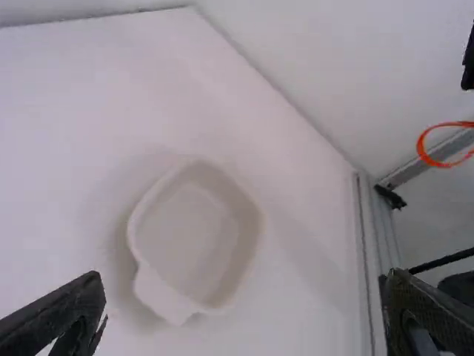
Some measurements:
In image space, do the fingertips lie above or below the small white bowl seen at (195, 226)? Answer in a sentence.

In the image, the fingertips are below the small white bowl seen at (195, 226).

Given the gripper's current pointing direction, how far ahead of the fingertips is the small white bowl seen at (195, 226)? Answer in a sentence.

To be level with the small white bowl, the gripper must still advance 23.4 centimeters.

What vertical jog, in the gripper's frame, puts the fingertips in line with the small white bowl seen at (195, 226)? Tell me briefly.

It's 14.1 centimeters down in the gripper's frame.

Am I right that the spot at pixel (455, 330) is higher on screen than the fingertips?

No.

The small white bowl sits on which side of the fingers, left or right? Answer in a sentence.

Relative to the end effector, the small white bowl falls on the left.

